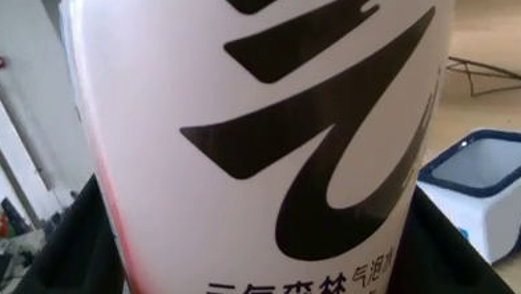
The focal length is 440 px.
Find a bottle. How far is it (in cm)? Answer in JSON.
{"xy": [258, 41], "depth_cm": 5.5}
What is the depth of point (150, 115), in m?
0.06
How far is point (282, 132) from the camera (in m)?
0.06
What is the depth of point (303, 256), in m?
0.07
